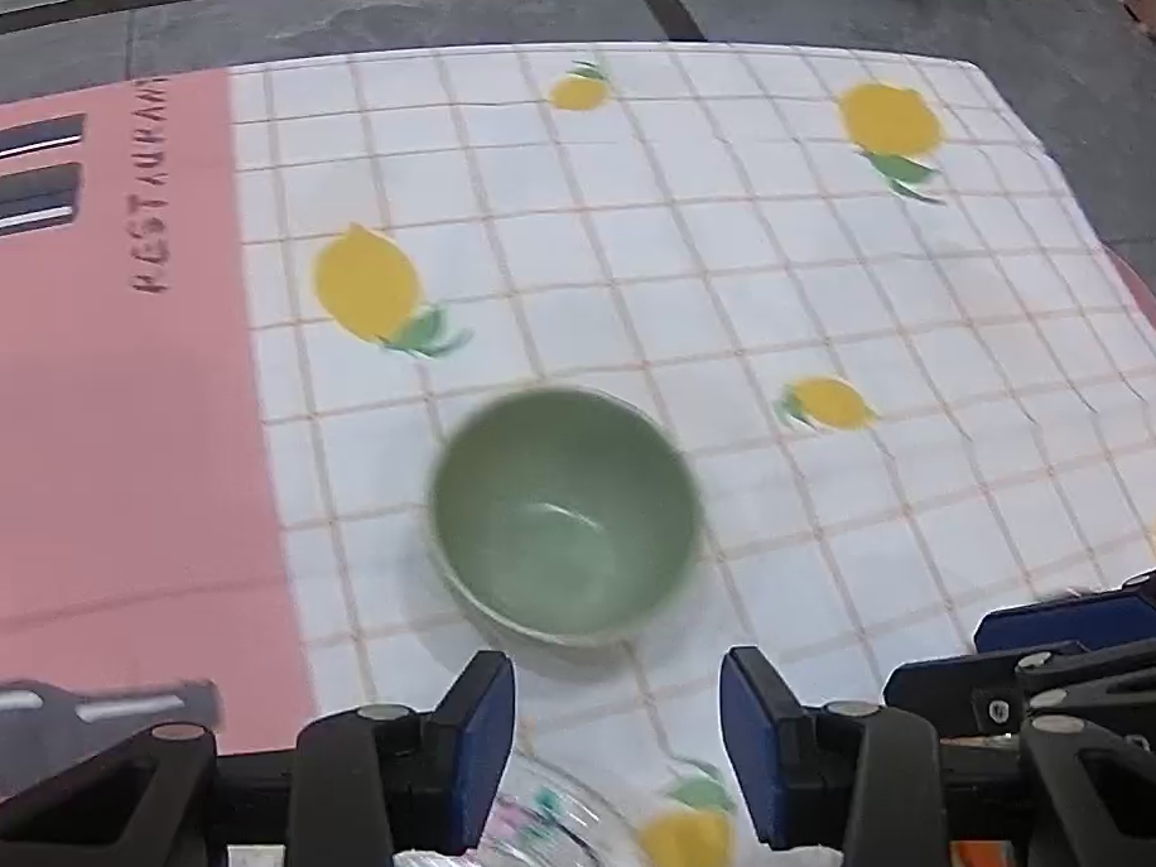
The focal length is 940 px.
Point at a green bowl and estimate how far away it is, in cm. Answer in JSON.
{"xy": [564, 513], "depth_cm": 36.8}
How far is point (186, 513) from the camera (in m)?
0.340
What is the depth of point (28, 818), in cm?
7.0
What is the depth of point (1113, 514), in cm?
45.5
